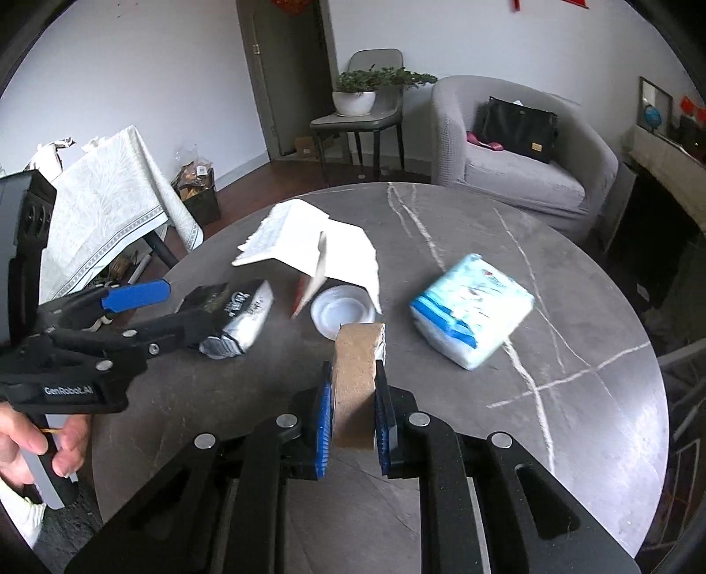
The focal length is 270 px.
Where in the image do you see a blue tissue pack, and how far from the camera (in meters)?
(472,309), 0.151 meters

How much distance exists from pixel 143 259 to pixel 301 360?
1648mm

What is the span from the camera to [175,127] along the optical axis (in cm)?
130.2

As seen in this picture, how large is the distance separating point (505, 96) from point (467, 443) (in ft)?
4.398

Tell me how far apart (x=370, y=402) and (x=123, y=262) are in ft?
6.029

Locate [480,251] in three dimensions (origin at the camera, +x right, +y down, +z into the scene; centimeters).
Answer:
(11.1, -4.0, 21.5)

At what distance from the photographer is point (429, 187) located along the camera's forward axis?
0.991ft

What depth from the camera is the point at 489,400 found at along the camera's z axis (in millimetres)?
130

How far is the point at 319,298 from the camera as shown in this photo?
18.2cm

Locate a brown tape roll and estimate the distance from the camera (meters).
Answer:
(356, 379), 0.105 meters

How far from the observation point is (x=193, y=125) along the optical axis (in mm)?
1414

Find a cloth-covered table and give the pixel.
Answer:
(110,199)

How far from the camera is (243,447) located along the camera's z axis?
0.222 ft

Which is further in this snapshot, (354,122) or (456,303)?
(354,122)

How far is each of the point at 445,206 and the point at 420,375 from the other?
197 mm

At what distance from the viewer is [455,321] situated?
0.488 feet

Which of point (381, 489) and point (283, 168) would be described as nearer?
point (381, 489)

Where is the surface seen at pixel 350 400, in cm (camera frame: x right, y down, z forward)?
(-0.1, 4.0, 10.1)

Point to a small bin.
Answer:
[198, 190]

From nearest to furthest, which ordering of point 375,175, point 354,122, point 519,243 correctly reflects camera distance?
point 519,243 < point 354,122 < point 375,175

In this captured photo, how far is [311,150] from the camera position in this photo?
197.1 centimetres
